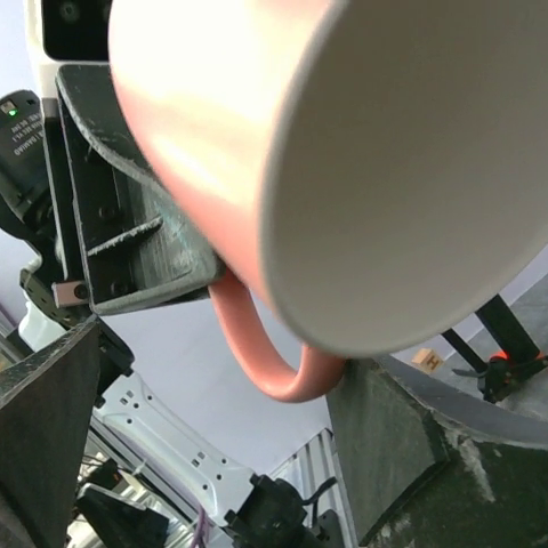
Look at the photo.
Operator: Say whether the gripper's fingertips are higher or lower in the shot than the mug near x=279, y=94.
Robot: Lower.
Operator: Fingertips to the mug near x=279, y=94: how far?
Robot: ~10.0 cm.
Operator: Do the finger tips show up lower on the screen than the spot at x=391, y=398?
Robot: No.
